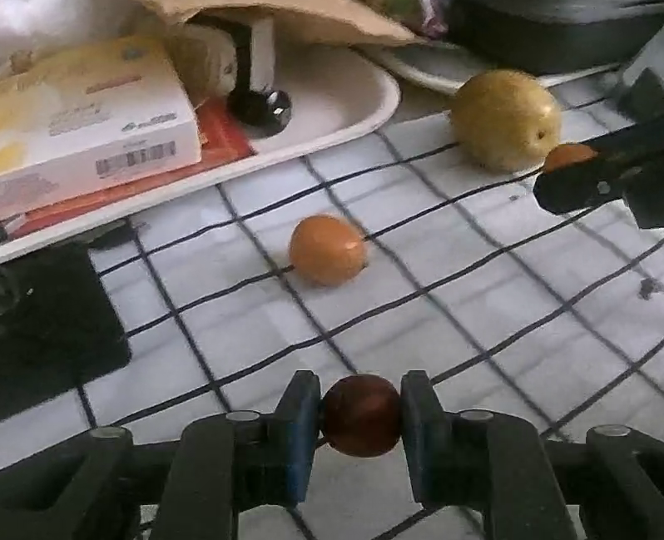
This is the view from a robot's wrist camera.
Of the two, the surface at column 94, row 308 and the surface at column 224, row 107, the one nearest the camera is the surface at column 94, row 308.
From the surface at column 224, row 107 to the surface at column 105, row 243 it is 11.3 cm.
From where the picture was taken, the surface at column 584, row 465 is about 9.1 cm away.
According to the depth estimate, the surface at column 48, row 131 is 27.5 cm from the camera.
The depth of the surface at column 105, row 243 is 26.9 cm.
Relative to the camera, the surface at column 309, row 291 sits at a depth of 25.0 cm.
